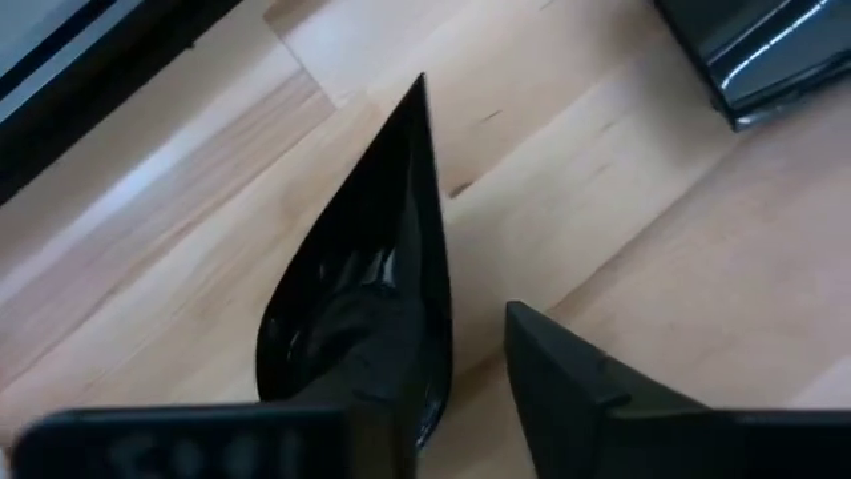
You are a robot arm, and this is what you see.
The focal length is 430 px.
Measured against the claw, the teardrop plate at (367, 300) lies left.
